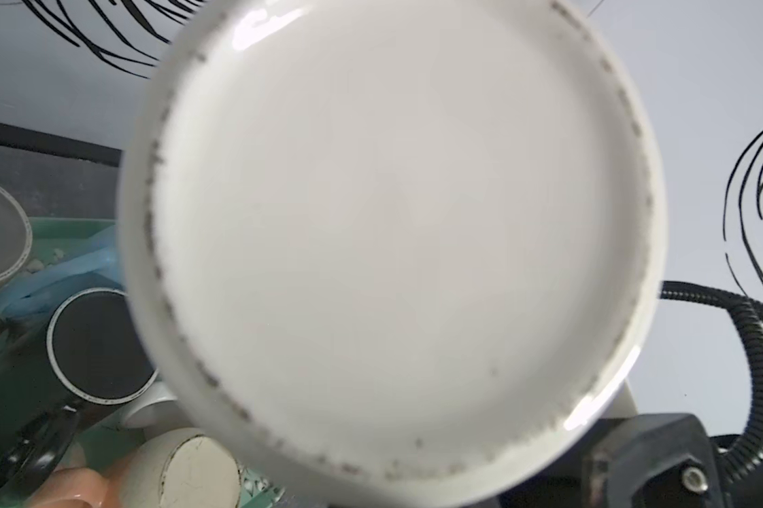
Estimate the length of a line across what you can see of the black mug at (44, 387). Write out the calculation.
Physical span ~ 7.2 cm
Edges: (8, 347), (84, 430)
Apparent span = sqrt((84 - 8)**2 + (430 - 347)**2) = 113 px
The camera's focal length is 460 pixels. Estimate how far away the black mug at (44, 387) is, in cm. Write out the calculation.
Depth = focal length * physical span / apparent span = 460 * 7.2 / 113 = 29.3 cm
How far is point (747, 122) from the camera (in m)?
0.534
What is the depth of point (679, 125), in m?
0.561
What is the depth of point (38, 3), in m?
0.381
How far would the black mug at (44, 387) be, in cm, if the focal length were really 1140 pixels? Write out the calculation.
Depth = focal length * physical span / apparent span = 1140 * 7.2 / 113 = 72.6 cm
